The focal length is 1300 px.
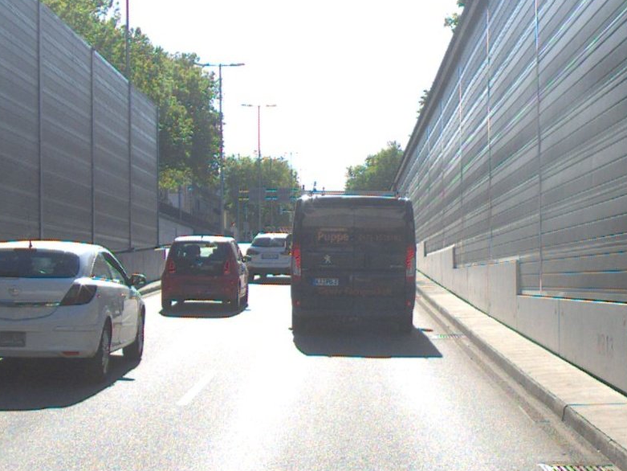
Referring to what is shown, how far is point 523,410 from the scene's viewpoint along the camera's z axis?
38.7 feet

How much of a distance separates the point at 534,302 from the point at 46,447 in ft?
32.1

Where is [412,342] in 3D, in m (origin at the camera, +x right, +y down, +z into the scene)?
(1.46, 1.51, 19.10)

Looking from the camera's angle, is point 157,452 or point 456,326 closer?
point 157,452

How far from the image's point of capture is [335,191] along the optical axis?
71.0 feet

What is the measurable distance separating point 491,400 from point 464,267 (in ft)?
54.7

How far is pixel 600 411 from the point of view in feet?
34.7

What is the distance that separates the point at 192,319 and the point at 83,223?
5888mm

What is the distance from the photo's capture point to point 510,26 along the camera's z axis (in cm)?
2054

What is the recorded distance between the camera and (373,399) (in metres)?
12.5

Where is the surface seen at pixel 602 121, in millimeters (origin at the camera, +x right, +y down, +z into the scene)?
(2984, -1119, 13270)

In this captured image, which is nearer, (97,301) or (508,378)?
(97,301)

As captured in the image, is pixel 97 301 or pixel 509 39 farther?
pixel 509 39

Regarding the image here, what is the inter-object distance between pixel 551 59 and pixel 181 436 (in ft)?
26.9

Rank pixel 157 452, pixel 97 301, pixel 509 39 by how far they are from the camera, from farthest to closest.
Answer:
pixel 509 39 > pixel 97 301 > pixel 157 452

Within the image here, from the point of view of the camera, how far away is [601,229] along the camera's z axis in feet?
44.0

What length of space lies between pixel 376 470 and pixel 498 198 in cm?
1412

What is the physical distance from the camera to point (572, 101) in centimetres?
1506

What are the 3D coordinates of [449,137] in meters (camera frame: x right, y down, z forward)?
(3.53, -2.41, 33.49)

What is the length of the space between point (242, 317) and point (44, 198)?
4.30m

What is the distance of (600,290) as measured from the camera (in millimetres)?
13348

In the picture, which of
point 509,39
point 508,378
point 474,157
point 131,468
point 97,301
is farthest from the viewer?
point 474,157

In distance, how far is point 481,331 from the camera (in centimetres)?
1951
